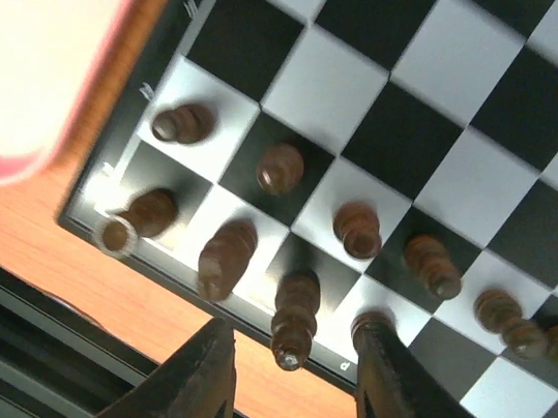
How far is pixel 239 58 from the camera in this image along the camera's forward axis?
0.447 feet

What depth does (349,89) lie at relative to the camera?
13.6 centimetres

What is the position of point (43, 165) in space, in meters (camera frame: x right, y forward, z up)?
(-0.087, 0.153, 0.016)

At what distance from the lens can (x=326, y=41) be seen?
13.3 centimetres

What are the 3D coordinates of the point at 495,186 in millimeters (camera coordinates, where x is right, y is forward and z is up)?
(76, 139, 8)

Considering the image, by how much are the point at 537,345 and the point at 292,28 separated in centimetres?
12.8

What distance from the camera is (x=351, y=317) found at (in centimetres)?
15.4

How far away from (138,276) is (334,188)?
9.4 centimetres

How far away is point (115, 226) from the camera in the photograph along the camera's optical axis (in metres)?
0.122

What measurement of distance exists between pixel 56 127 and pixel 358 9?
0.399ft

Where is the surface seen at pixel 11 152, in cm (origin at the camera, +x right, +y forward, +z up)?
(-10.6, 16.4, 2.3)

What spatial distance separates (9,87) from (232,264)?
11.6 cm

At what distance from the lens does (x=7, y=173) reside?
0.157 m

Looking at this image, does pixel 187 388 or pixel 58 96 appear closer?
pixel 187 388

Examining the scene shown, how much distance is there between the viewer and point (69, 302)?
18.1cm

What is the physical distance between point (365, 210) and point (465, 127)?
1.74 inches

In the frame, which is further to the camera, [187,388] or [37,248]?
[37,248]

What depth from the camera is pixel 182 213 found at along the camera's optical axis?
150mm

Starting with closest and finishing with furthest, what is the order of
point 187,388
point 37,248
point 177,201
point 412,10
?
point 187,388
point 412,10
point 177,201
point 37,248

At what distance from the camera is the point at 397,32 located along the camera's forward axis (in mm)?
130

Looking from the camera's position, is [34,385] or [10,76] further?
[34,385]

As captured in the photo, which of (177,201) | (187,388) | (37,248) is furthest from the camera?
(37,248)

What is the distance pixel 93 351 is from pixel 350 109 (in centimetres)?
17.5
